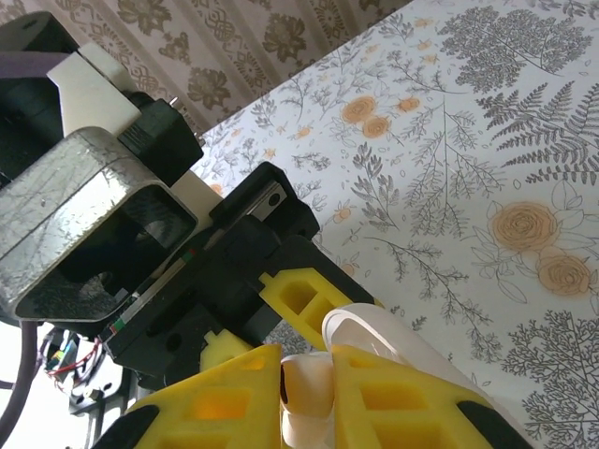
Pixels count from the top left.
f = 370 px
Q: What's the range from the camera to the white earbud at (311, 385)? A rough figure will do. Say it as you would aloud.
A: eighty-five millimetres
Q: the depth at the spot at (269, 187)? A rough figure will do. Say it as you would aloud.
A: one hundred fifty-two millimetres
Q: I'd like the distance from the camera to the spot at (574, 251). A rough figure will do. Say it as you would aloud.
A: two hundred twenty-six millimetres
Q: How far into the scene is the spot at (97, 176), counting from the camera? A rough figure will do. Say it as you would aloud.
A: eighty millimetres
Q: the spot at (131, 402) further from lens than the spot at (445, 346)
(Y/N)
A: Y
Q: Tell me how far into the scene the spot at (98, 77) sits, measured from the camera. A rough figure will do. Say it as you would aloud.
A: ninety-nine millimetres
